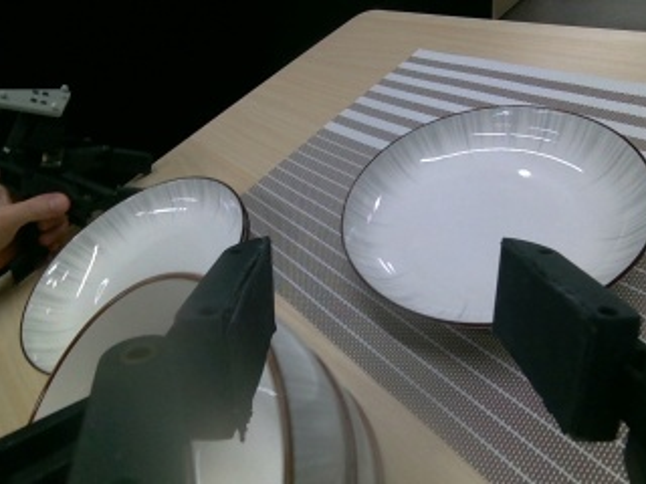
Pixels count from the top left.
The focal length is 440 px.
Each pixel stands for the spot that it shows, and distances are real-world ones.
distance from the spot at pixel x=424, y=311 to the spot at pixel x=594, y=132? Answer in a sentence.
The segment joining the spot at pixel x=424, y=311 and the spot at pixel x=594, y=132 has a length of 6.4 in.

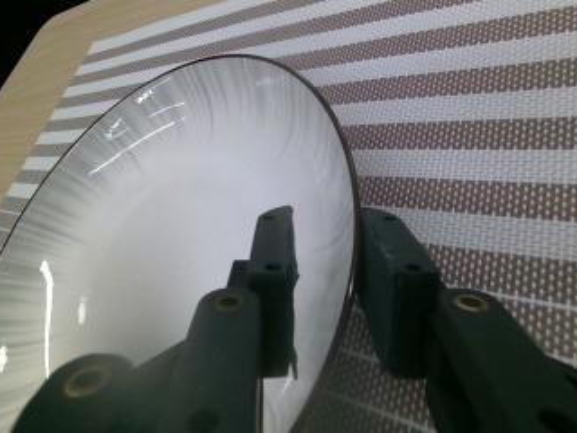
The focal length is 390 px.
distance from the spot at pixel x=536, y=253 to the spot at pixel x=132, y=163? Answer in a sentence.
The segment joining the spot at pixel x=536, y=253 and the spot at pixel x=132, y=163 has a length of 6.9 in.

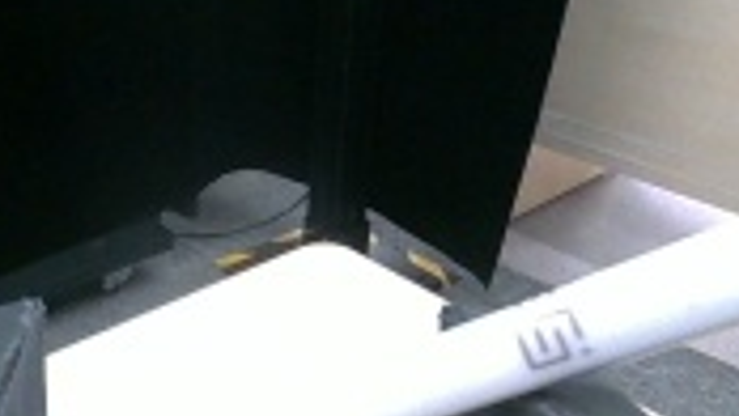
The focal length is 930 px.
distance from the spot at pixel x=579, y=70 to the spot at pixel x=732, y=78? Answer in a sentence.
The segment joining the spot at pixel x=579, y=70 and the spot at pixel x=732, y=78 has a length of 10.3 in.

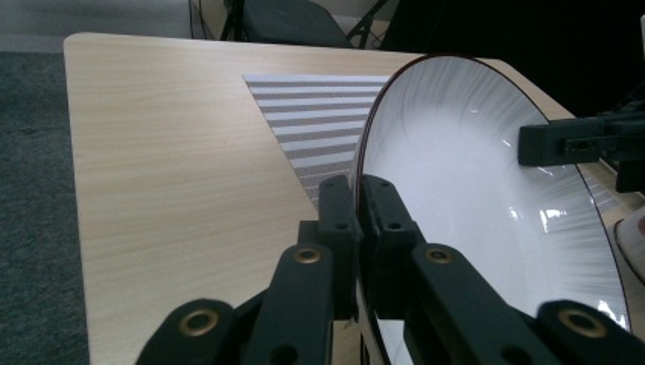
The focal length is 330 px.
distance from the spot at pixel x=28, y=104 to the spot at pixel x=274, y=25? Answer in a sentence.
The segment joining the spot at pixel x=28, y=104 and the spot at pixel x=274, y=25 has a length of 32.5 in.

